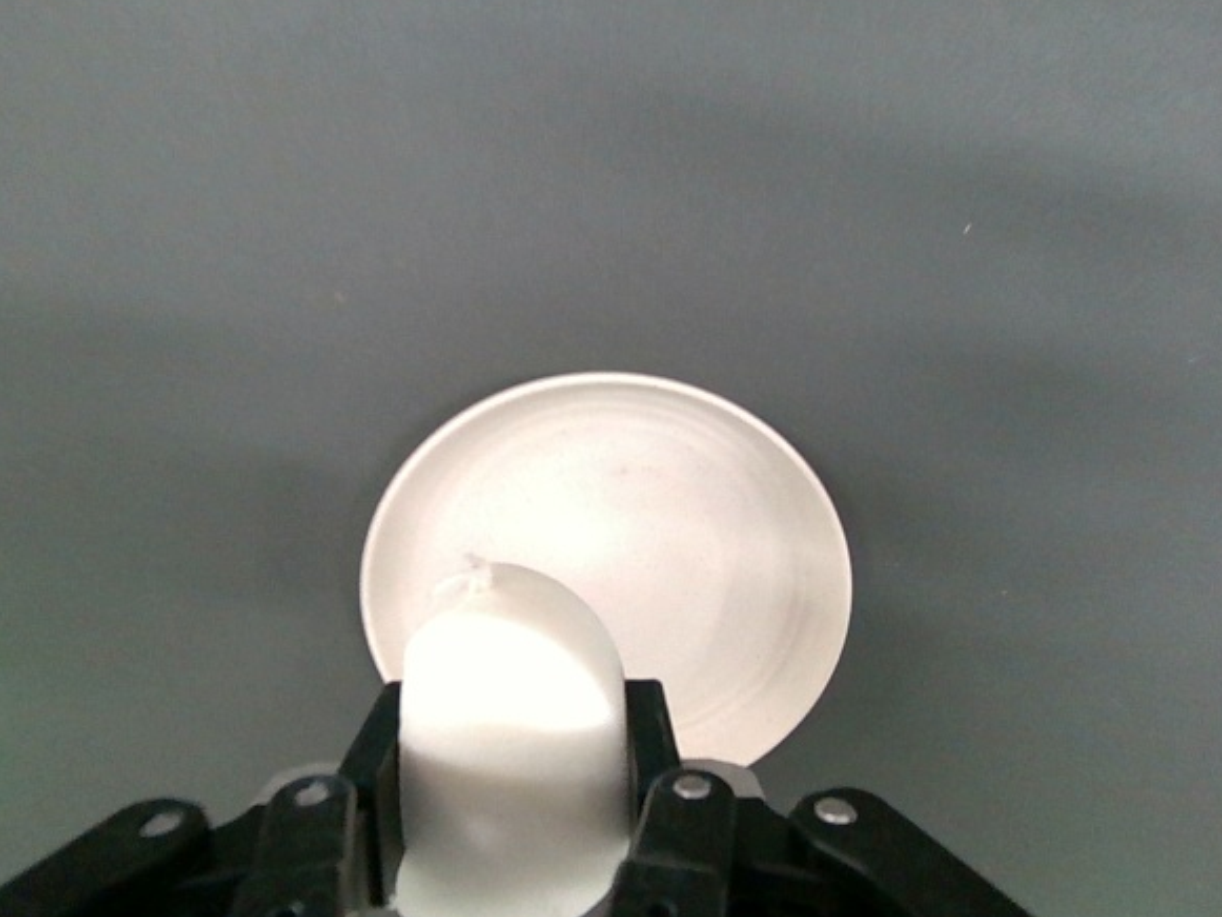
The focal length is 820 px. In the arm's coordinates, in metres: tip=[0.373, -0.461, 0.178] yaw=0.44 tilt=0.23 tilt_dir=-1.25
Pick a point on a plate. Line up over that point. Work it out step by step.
Plate: pixel (642, 491)
Spot straight below the gripper: (525, 761)
Error right in the image ≈ 0.034 m
Error up in the image ≈ -0.010 m (measured in the arm's xy plane; from this camera angle, the point appears above the landing spot)
Image right, in the arm's axes = (cos(yaw), sin(yaw)) = (cos(0.44), sin(0.44)) = (0.905, 0.426)
Image up, in the arm's axes = (-sin(yaw), cos(yaw)) = (-0.426, 0.905)
Move = error right × image right + error up × image up = 0.034 × (0.905, 0.426) + (-0.010) × (-0.426, 0.905) = (0.035, 0.005) m
New position = tip + move = (0.373, -0.461) + (0.035, 0.005) = (0.408, -0.456) m
Distance to move = √(0.035² + 0.005²) = 0.035 m
Lined up already (within 0.02 m)? 0.035 ≥ 0.02, so no
